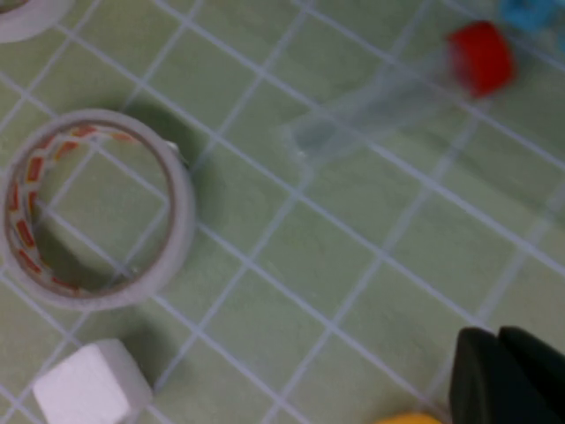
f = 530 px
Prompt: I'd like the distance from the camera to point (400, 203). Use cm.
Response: ~26.1 cm

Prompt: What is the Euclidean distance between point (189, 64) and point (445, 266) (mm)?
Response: ~170 mm

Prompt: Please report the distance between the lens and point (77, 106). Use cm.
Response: ~29.4 cm

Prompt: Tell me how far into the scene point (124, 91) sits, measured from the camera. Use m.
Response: ~0.292 m

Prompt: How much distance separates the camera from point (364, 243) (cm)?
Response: ~25.9 cm

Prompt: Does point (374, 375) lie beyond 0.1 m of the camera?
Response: yes

